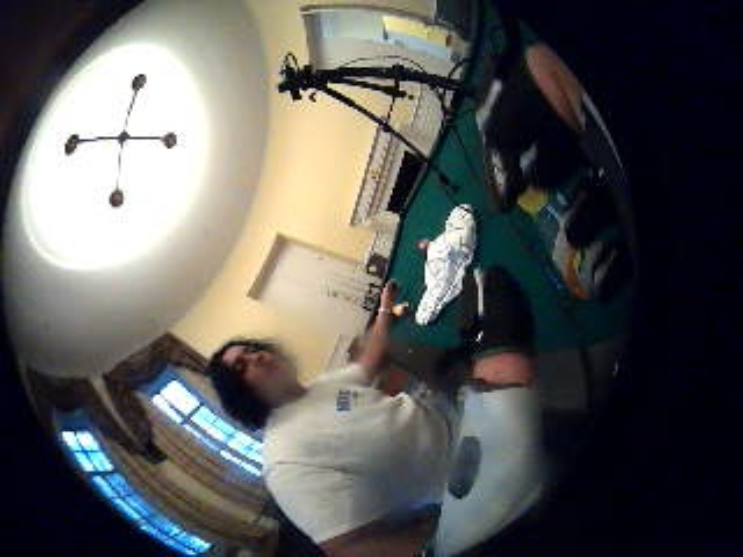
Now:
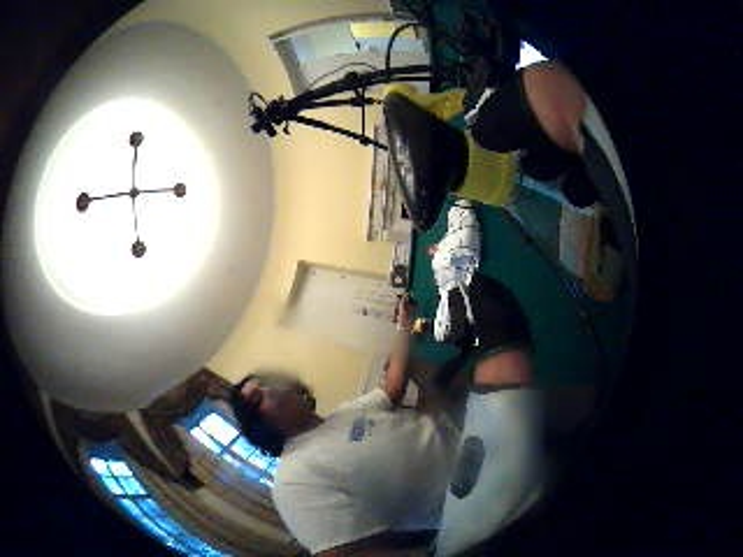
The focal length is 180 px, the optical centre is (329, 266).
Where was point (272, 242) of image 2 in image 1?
[253, 211]
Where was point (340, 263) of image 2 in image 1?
[318, 242]
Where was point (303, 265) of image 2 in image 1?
[280, 239]
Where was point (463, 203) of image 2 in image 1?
[466, 206]
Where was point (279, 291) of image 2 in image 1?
[253, 261]
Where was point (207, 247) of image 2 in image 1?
[186, 205]
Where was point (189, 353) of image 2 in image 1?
[153, 316]
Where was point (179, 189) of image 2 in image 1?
[170, 139]
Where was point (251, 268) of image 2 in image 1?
[228, 234]
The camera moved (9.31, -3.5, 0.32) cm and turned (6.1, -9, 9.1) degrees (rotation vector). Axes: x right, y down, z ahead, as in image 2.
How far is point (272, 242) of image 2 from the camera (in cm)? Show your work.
Match in image 1: (253, 211)
Lens distortion: small
Without the rotation = (253, 211) rotated by (-6.1, 9, -9.1) degrees = (280, 243)
Shift in x = 280 − 272 = 8 px, too small to triangulate
Estimated depth ≈ 422.5 cm
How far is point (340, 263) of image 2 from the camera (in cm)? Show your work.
Match in image 1: (318, 242)
Lens distortion: small
Without the rotation = (318, 242) rotated by (-6.1, 9, -9.1) degrees = (344, 261)
Shift in x = 344 − 340 = 4 px, too small to triangulate
Estimated depth ≈ 378.1 cm
